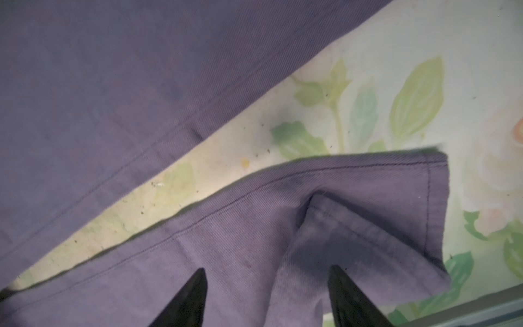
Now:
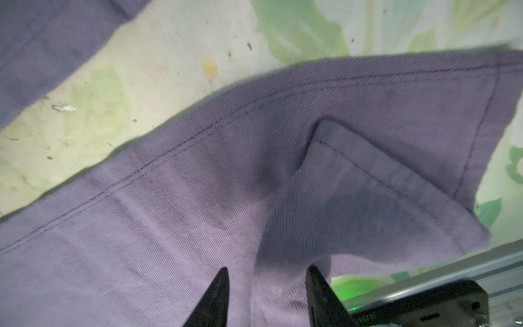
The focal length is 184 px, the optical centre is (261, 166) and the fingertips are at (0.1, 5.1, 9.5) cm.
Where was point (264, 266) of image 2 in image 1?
[277, 299]
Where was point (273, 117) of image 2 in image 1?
[283, 191]
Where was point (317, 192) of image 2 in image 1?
[315, 241]
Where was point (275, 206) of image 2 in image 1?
[286, 250]
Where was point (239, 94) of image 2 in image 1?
[262, 177]
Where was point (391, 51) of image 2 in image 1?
[356, 152]
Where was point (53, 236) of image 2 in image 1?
[131, 266]
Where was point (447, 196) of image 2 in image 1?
[408, 247]
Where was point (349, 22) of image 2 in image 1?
[328, 137]
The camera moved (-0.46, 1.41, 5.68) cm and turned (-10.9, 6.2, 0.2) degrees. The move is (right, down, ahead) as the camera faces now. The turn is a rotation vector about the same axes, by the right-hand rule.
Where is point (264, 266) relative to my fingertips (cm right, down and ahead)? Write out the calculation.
In image 1: (277, 299)
Lens distortion: small, but non-square pixels can throw off triangulation
Depth ~ 11.4 cm
Right of the camera ~ 0.2 cm
Down from the camera ~ 5.8 cm
From the fingertips = (right, down, depth) - fingertips = (0.2, 5.8, 11.4) - (0.1, 5.1, 9.5) = (0.1, 0.7, 1.9) cm
Between the fingers? maybe
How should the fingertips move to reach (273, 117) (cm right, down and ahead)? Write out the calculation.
In image 1: (283, 191)
Lens distortion: small, but non-square pixels can throw off triangulation
Depth ~ 10.0 cm
Right of the camera ~ 0.6 cm
Down from the camera ~ -2.5 cm
From the fingertips = (right, down, depth) - fingertips = (0.6, -2.5, 10.0) - (0.1, 5.1, 9.5) = (0.5, -7.6, 0.5) cm
Between the fingers? no
